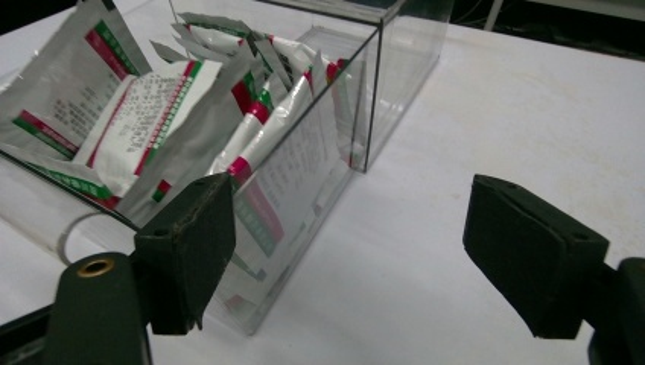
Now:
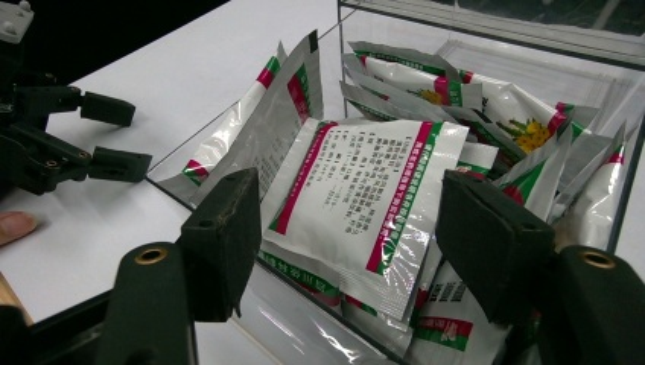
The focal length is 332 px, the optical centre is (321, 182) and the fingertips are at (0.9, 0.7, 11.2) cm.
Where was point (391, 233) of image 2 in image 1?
[153, 144]
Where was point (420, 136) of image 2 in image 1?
[186, 71]
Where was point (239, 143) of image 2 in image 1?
[27, 82]
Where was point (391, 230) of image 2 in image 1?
[154, 142]
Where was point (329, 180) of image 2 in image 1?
[126, 117]
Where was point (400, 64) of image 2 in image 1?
[217, 30]
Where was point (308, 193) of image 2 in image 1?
[111, 131]
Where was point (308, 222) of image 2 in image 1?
[107, 153]
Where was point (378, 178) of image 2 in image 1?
[156, 108]
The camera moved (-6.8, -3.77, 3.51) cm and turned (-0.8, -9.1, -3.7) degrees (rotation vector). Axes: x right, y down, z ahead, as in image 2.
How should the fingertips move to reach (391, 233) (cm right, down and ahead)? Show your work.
Same point in image 1: (153, 144)
Lens distortion: small
Without the rotation = (153, 144) rotated by (0.8, 9.1, 3.7) degrees = (217, 133)
Parallax in x = 217 − 391 = -174 px
Pixels from centre = 217 − 321 = -104 px
Depth = (focal length × move right − pixels from centre × move ahead) / parallax = (332 × (-6.8) − (-104) × 3.51) / (-174) = (-2257.6 − (-365.04)) / (-174) = -1892.56 / (-174) = 10.9 cm
Right of the camera = (x − centre x) × depth / focal length = (391 − 321) × 10.9 / 332 = 2.3 cm
Down from the camera = (y − centre y) × depth / focal length = (233 − 182) × 10.9 / 332 = 1.7 cm
From the fingertips = (right, down, depth) − fingertips = (2.3, 1.7, 10.9) − (0.9, 0.7, 11.2) = (1.4, 1.0, -0.3) cm
Between the fingers? yes
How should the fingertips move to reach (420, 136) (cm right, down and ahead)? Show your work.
Same point in image 1: (186, 71)
Lens distortion: small
Without the rotation = (186, 71) rotated by (0.8, 9.1, 3.7) degrees = (251, 65)
Parallax in x = 251 − 420 = -169 px
Pixels from centre = 251 − 321 = -70 px
Depth = (focal length × move right − pixels from centre × move ahead) / parallax = (332 × (-6.8) − (-70) × 3.51) / (-169) = (-2257.6 − (-245.7)) / (-169) = -2011.9 / (-169) = 11.9 cm
Right of the camera = (x − centre x) × depth / focal length = (420 − 321) × 11.9 / 332 = 3.5 cm
Down from the camera = (y − centre y) × depth / focal length = (136 − 182) × 11.9 / 332 = -1.6 cm
From the fingertips = (right, down, depth) − fingertips = (3.5, -1.6, 11.9) − (0.9, 0.7, 11.2) = (2.6, -2.3, 0.7) cm
Between the fingers? no
